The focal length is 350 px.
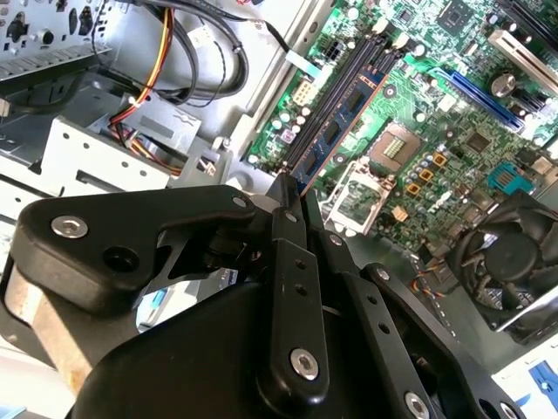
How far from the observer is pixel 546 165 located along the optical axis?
12.51 inches

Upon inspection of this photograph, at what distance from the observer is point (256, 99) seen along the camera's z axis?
1.053 ft

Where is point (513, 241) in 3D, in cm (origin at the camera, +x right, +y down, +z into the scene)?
(19.7, 2.7, 28.6)

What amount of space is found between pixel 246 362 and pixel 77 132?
0.513 feet

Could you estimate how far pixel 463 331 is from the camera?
0.32 meters

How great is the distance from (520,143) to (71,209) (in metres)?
0.39

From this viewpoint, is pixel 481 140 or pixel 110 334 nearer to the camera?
pixel 110 334

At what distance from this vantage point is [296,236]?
110mm

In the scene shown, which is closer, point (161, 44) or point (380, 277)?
point (380, 277)

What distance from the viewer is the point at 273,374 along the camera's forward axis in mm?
58

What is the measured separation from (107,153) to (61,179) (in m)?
0.03

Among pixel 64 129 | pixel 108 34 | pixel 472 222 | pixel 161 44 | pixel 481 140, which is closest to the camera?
pixel 64 129

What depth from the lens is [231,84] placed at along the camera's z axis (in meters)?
0.31

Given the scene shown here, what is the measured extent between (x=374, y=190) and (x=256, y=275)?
0.28 meters

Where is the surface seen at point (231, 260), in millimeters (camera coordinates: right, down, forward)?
(-15, 16, 110)

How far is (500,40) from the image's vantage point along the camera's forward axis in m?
0.27

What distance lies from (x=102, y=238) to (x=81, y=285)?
0.036ft

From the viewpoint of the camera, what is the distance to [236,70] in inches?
12.13

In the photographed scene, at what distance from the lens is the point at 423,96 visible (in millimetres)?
309

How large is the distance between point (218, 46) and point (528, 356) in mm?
342

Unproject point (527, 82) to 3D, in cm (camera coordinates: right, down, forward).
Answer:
(22.2, -11.2, 30.3)

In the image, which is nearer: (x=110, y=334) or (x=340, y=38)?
(x=110, y=334)

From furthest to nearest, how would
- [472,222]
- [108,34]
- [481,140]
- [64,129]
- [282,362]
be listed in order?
[472,222] → [481,140] → [108,34] → [64,129] → [282,362]
